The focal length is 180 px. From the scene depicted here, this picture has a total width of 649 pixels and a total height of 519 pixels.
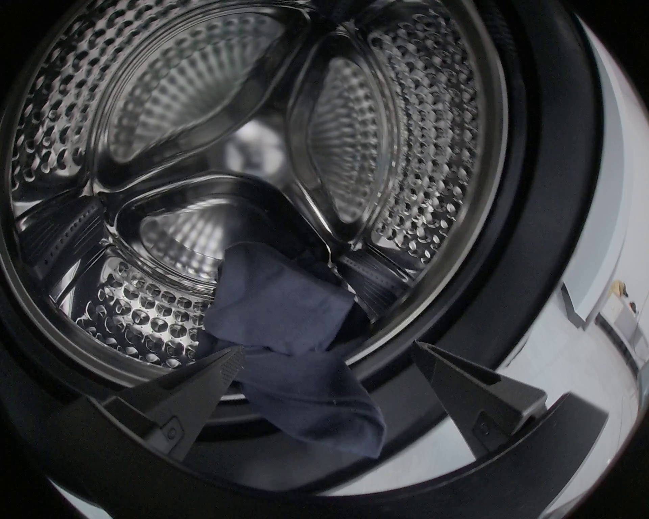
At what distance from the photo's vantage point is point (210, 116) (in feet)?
0.493

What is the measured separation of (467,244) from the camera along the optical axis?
0.115m

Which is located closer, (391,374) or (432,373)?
(432,373)

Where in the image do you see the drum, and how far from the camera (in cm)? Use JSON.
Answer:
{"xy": [202, 134], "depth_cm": 15.9}

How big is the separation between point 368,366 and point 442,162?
10.85 inches

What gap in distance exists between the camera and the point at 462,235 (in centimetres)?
12.7

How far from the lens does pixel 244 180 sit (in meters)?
0.209

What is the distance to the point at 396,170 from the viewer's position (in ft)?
0.942

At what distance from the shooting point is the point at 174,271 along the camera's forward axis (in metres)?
0.238

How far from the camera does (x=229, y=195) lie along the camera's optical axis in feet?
0.720

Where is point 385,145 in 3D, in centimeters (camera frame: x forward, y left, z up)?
(28.1, -11.6, 21.2)

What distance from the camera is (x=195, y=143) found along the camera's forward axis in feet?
0.530

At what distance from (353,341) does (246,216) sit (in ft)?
0.733

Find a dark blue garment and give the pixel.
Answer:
(284, 304)

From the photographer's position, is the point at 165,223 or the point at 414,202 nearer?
the point at 165,223

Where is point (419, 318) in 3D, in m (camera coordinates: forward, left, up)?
(0.128, -0.078, -0.048)

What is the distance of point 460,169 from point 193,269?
0.436 metres

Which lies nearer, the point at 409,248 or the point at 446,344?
the point at 446,344

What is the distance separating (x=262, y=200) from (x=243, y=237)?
0.068 meters
